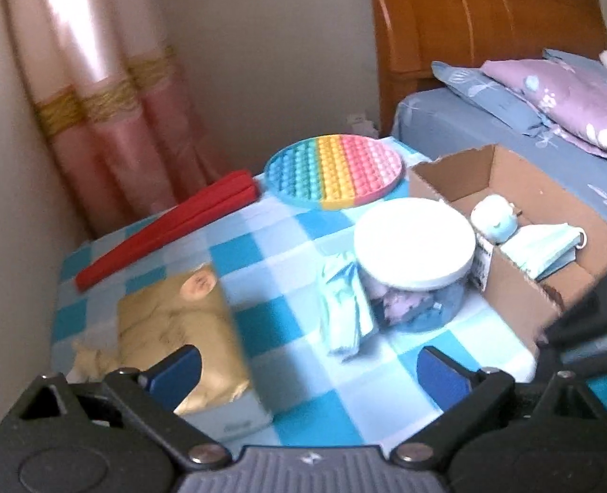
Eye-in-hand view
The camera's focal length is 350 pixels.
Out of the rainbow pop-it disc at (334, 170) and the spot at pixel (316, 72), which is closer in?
The rainbow pop-it disc at (334, 170)
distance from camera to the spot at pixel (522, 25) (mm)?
1061 millimetres
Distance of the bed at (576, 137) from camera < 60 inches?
Yes
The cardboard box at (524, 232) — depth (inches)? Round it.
12 inches
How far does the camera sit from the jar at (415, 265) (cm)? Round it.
25 centimetres
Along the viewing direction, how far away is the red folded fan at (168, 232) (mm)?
429 millimetres
